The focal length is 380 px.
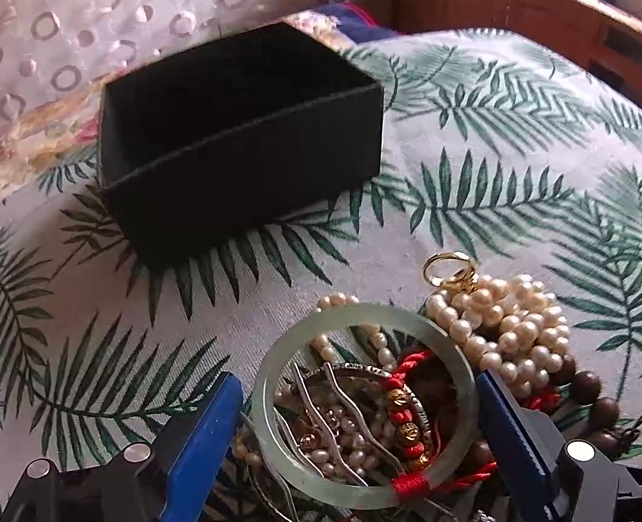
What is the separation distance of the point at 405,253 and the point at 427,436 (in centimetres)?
8.7

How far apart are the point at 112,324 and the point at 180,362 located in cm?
4.4

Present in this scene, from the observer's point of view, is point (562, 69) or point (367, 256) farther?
point (562, 69)

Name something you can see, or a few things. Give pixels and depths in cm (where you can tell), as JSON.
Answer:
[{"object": "leaf-print tablecloth", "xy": [573, 156], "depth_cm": 20.3}, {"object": "gold ring", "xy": [448, 266]}, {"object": "open black box", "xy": [237, 131], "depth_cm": 13.4}, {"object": "pearl necklace", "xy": [506, 315]}, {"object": "red cord bracelet", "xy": [408, 413]}, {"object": "pale green jade bangle", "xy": [359, 313]}]

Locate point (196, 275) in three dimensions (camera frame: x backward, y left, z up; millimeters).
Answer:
(-169, 58, -6)

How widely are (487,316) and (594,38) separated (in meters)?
1.291

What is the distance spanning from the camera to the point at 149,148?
0.726 feet

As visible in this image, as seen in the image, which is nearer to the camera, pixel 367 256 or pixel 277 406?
pixel 277 406

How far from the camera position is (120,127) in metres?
0.201

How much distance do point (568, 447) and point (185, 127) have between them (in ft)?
0.844

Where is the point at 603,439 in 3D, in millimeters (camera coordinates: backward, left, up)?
(-95, -100, -64)

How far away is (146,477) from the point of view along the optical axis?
64 mm

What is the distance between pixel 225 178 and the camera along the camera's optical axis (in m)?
0.148

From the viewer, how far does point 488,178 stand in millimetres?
192

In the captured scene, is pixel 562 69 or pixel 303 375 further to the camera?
pixel 562 69

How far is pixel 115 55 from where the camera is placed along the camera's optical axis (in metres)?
1.485

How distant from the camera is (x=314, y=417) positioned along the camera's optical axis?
4.20 inches

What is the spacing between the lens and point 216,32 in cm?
168.9
